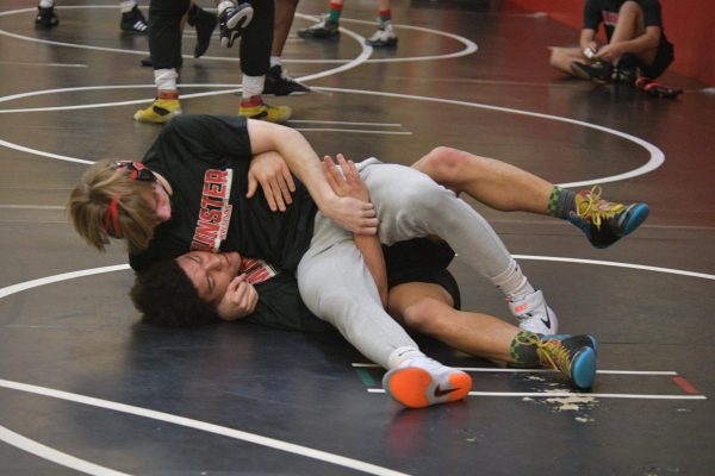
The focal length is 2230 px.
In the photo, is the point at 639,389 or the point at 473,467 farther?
the point at 639,389

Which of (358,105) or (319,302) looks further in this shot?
(358,105)

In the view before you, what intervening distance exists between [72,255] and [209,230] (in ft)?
4.32

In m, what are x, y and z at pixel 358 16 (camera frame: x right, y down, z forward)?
(0.01, -2.07, 20.78)

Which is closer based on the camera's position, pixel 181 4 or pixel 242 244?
pixel 242 244

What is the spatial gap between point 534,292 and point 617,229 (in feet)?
1.20

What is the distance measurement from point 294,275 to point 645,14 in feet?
28.7

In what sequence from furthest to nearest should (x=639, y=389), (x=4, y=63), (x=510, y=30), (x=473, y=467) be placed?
(x=510, y=30), (x=4, y=63), (x=639, y=389), (x=473, y=467)

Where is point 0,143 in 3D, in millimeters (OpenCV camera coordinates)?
(-1706, -453, 10675)

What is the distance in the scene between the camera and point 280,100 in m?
13.3

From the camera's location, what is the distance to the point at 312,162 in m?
6.64

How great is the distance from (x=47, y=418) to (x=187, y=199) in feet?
4.32

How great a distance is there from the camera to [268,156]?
22.1ft

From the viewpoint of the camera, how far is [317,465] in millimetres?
5113

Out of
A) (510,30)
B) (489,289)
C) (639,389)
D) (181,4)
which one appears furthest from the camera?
(510,30)

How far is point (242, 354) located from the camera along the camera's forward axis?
633 centimetres

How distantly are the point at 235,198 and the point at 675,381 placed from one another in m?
1.45

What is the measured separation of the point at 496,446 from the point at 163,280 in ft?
4.79

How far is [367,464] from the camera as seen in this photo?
513 cm

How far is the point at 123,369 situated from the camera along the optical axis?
6064 millimetres

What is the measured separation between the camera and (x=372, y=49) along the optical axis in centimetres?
1720

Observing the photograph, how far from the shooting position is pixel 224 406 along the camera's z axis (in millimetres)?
5677

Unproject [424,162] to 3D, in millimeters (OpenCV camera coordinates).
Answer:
(206, -232, 6842)
